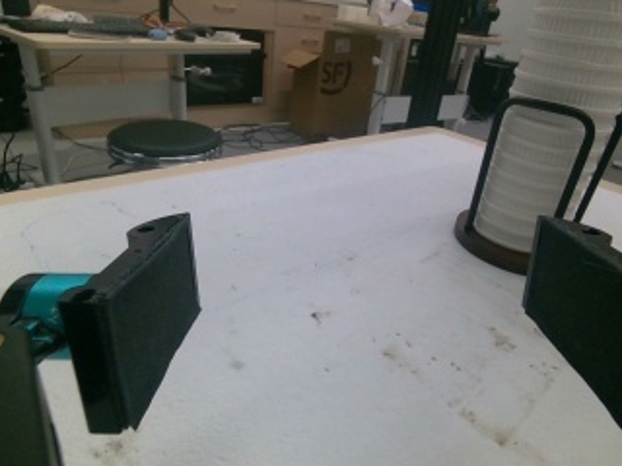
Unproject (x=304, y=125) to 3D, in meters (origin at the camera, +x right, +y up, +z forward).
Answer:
(-0.042, 0.700, 2.745)

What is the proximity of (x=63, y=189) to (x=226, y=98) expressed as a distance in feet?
8.22

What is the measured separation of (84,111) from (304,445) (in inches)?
72.30

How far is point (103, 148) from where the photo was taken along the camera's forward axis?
2.23 metres

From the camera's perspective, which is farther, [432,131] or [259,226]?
[432,131]

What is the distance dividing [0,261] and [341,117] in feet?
8.47

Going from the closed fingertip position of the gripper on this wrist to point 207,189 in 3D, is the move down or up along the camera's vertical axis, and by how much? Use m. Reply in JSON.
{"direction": "up", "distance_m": 0.050}

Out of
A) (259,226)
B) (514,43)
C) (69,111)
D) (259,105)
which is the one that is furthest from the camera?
(514,43)

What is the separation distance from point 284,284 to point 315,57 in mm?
2456

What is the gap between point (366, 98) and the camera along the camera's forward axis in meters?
2.72

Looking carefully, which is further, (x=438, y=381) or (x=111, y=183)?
(x=111, y=183)

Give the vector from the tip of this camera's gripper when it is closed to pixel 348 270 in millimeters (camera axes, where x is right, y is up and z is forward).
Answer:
(15, -21, 199)

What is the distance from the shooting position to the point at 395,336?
253 mm

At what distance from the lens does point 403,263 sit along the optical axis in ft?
1.08

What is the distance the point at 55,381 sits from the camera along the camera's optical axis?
0.669ft

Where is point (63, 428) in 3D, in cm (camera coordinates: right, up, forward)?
(-10.6, -8.4, 18.3)

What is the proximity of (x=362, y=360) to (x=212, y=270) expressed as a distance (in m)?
0.12

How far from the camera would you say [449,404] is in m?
0.21

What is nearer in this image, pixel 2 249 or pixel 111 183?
pixel 2 249

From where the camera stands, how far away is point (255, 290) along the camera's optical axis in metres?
0.28

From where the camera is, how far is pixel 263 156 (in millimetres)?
512

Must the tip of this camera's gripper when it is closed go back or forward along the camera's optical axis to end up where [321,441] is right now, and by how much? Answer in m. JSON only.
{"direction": "forward", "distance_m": 0.075}

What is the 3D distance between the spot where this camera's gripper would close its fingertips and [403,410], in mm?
127

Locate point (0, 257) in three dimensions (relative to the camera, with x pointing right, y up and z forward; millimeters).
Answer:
(-208, -16, 287)

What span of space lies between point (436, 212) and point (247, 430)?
0.972ft

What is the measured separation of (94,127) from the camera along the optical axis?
2.26m

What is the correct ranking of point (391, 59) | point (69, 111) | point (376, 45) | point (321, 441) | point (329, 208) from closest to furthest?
point (321, 441), point (329, 208), point (69, 111), point (391, 59), point (376, 45)
